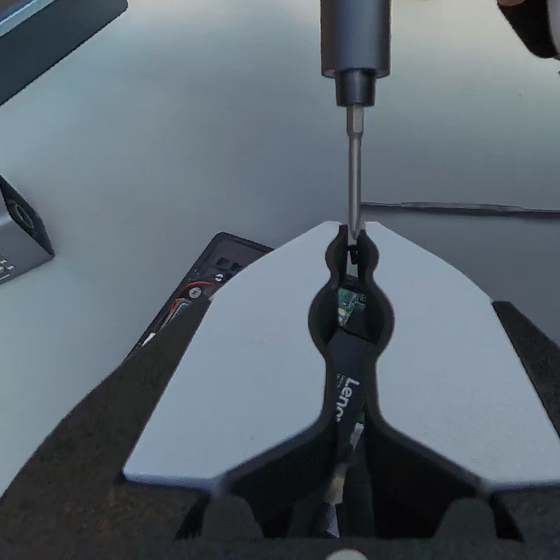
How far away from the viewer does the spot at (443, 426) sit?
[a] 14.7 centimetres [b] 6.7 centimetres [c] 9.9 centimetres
b
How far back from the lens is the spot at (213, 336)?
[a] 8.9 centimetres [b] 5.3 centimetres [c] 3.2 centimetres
a
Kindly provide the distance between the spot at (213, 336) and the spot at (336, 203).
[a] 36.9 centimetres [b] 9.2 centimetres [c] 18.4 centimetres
c
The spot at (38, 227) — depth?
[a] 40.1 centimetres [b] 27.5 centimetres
b
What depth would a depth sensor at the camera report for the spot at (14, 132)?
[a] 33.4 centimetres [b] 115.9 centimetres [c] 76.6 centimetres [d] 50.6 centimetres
a
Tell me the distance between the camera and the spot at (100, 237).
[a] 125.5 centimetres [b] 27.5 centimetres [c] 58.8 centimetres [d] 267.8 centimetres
b
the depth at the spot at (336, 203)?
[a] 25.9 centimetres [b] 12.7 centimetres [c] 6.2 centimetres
a
